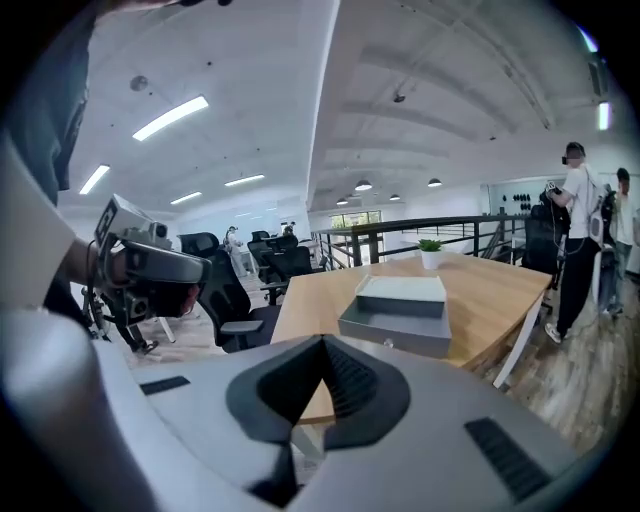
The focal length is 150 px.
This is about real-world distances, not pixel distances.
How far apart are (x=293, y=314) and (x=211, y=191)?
19.797 ft

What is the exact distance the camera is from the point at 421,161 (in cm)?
482.1

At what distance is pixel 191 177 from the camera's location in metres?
3.74

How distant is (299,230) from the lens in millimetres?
5200

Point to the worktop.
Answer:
(491, 291)

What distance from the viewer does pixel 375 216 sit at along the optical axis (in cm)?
674.1

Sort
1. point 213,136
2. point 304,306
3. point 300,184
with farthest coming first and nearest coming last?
point 300,184 → point 213,136 → point 304,306

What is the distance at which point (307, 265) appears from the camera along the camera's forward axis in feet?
5.14

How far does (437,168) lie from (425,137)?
1951mm

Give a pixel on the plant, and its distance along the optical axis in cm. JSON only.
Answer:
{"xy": [429, 256], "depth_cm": 68.7}

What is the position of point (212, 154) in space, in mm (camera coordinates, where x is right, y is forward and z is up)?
(-2993, 3099, 2936)

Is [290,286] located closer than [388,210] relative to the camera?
Yes

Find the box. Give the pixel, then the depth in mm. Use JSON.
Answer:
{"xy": [405, 291], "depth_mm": 393}

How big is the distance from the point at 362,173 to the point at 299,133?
3.27 metres

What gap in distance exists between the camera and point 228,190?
177.93 inches

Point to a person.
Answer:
(575, 236)

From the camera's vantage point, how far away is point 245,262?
4784 mm

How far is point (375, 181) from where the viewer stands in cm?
591.3

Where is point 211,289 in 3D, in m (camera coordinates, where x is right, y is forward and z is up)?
(-0.742, 0.880, -0.190)

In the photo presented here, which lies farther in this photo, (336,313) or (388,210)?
(388,210)

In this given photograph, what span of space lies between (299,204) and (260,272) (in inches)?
143.76
